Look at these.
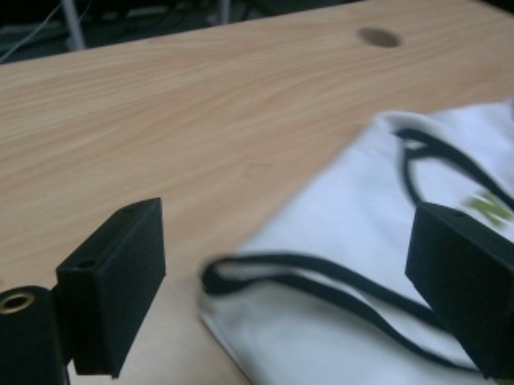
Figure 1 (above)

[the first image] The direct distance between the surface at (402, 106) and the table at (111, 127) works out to nine inches.
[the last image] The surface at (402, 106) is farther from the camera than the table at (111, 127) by two inches.
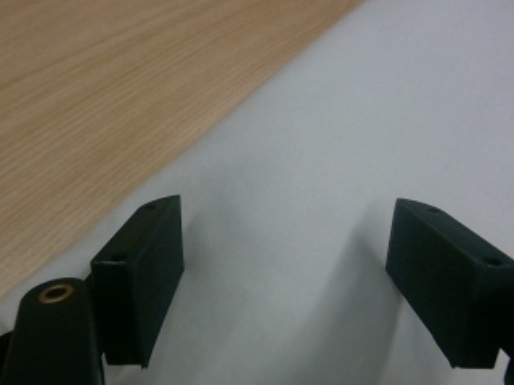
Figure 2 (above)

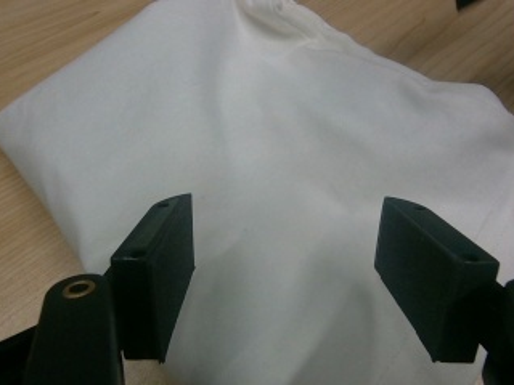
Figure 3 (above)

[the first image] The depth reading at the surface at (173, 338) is six inches.
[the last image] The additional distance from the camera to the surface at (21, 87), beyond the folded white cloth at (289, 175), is two inches.
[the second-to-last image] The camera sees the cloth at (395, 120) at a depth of six inches.
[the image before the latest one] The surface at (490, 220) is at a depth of five inches.
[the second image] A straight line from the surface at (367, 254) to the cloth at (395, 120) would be three inches long.
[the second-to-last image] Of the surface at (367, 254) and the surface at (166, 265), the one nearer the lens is the surface at (166, 265).
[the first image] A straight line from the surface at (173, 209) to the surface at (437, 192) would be seven inches long.
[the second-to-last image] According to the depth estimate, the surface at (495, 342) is three inches from the camera.
